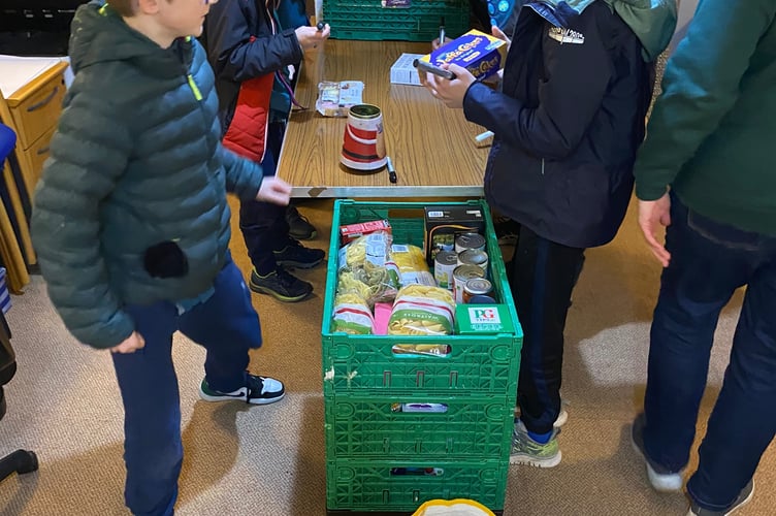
Operator: The pasta bag at <422, 312> — how wide is it in reality (meters)?
Robot: approximately 0.15 m
Operator: Determine whether the black and white sneaker at <247, 392> is wider than 0.13 m. Write 1 for yes and 0 for no.
Robot: 0
Operator: What's the distance from my viewpoint to the dark trousers at <543, 323> (meters)?
Robot: approximately 2.67 m
Operator: Given the black and white sneaker at <247, 392> and the pasta bag at <422, 312>, return the one farther from the camera.
Robot: the black and white sneaker
Operator: What depth does the camera see the folding green plastic crate at <418, 369> at (meters)?
Robot: approximately 2.46 m
